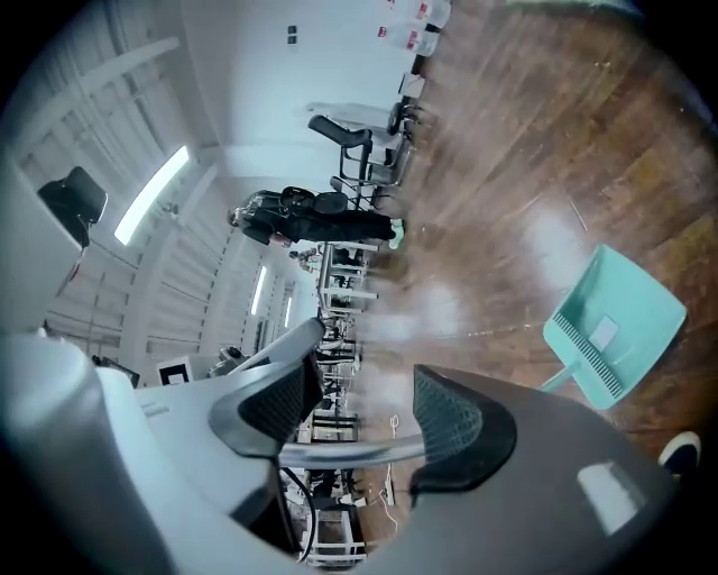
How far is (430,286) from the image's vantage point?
87.2 centimetres

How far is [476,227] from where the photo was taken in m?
0.556

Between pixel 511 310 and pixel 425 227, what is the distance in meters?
0.712

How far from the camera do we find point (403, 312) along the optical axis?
1.213m

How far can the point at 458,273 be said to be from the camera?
2.152 ft

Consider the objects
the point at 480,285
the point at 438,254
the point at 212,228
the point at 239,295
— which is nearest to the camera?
the point at 480,285

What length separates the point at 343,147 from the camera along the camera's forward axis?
1.167 m

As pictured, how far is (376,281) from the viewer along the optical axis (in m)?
2.149

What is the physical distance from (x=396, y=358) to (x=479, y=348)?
81.0cm

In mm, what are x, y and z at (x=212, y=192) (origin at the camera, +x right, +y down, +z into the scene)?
(-2393, -1486, 2015)

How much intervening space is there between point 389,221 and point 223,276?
3.017 m

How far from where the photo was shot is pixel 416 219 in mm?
1094

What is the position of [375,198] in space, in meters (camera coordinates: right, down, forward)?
(0.240, -1.403, 2.571)

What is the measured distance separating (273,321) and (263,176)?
349.0 cm

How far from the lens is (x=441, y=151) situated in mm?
765

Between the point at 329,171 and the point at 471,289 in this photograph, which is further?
the point at 329,171

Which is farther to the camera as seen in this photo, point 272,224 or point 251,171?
point 251,171

